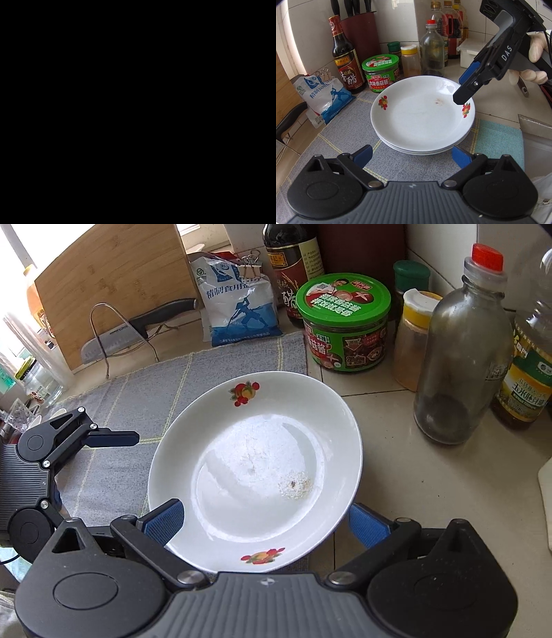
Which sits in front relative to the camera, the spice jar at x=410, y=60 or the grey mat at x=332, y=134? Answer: The grey mat
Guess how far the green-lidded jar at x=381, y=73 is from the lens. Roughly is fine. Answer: 0.31 m
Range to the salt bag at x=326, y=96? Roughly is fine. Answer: 0.28 m
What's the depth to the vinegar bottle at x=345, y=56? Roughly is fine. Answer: 0.28 m
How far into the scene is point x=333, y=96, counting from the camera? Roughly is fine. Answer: 0.28 m
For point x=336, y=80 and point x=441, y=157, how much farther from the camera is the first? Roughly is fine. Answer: 0.12 m
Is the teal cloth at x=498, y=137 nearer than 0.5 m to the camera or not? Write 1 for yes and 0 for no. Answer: 1
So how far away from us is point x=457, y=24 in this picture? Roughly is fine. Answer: 0.40 m
